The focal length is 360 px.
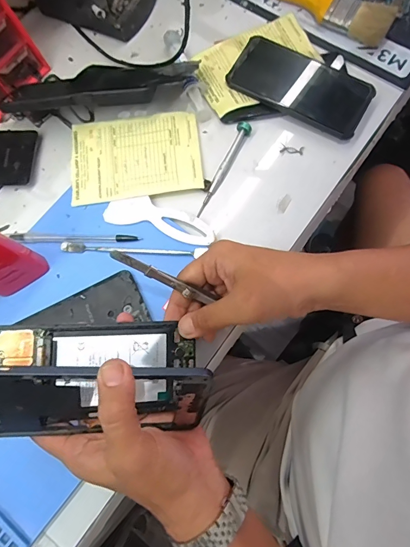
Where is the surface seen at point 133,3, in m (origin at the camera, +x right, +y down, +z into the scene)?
(-0.089, -0.346, 0.468)

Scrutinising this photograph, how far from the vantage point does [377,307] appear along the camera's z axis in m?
0.319

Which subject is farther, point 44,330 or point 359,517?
point 44,330

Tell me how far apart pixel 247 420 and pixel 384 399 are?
0.254 metres

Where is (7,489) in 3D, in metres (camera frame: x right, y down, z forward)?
(-0.183, 0.203, 0.365)

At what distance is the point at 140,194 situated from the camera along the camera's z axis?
414 mm

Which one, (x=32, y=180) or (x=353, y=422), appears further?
(x=32, y=180)

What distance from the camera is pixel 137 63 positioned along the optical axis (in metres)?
0.461

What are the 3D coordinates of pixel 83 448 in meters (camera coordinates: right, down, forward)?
(-0.085, 0.125, 0.270)

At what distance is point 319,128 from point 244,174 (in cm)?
10.2

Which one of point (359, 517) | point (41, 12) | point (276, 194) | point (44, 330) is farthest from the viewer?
point (41, 12)

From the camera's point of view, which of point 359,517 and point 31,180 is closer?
point 359,517

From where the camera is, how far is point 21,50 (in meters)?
0.453

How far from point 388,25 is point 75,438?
56.1cm

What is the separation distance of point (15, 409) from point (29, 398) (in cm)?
1.7

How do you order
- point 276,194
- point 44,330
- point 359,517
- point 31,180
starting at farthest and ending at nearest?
point 31,180 > point 276,194 > point 44,330 > point 359,517

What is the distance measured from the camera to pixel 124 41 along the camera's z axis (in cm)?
48.9

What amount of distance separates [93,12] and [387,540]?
2.081 ft

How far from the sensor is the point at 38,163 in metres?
0.455

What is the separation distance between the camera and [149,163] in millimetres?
424

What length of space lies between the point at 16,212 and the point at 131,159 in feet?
0.483

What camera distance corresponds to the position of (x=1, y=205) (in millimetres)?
446

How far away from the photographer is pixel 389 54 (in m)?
0.433
